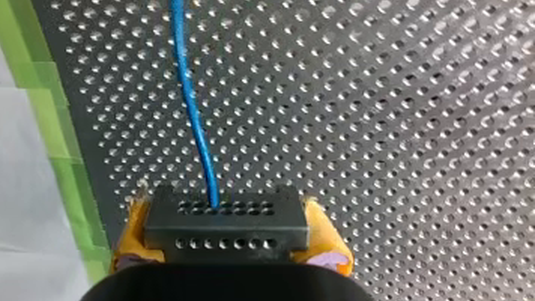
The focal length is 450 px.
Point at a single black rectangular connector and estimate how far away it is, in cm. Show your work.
Location: (226, 217)
Opposite edges: (144, 223), (307, 225)
Apparent span = sqrt((307 - 144)**2 + (225 - 223)**2) = 163 px
Physical span ~ 4.1 cm
Depth = focal length * physical span / apparent span = 450 * 4.1 / 163 = 11.3 cm
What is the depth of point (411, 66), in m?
0.356
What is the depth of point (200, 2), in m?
0.369
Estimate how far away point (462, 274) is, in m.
0.452
